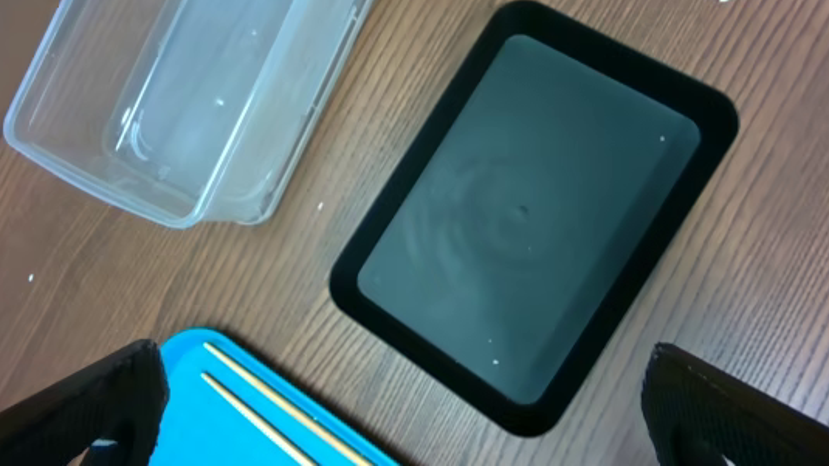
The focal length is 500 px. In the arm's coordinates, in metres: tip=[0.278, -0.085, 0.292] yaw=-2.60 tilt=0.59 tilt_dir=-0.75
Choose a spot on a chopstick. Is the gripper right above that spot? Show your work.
Chopstick: pixel (321, 429)
Spot straight below the gripper: (473, 283)
Gap right in the image ≈ -0.118 m
Gap up in the image ≈ -0.113 m
Image right, in the arm's axes = (cos(yaw), sin(yaw)) = (cos(-2.60), sin(-2.60)) = (-0.857, -0.516)
Image up, in the arm's axes = (-sin(yaw), cos(yaw)) = (0.516, -0.857)
Move = gap right * image right + gap up * image up = -0.118 * (-0.857, -0.516) + (-0.113) * (0.516, -0.857) = (0.043, 0.158) m
New position = tip + move = (0.278, -0.085) + (0.043, 0.158) = (0.321, 0.073) m
Distance to move = sqrt(0.043^2 + 0.158^2) = 0.164 m
Lined up (within 0.02 m)? 0.164 >= 0.02, so no
